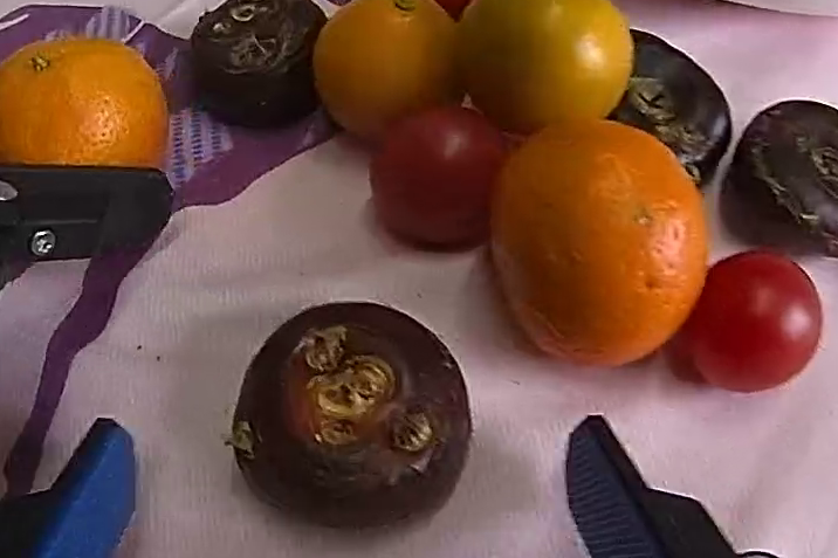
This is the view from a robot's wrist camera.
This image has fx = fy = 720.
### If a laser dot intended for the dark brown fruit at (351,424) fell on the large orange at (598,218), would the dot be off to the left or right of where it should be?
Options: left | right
right

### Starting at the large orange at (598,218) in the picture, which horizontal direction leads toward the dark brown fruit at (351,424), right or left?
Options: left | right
left

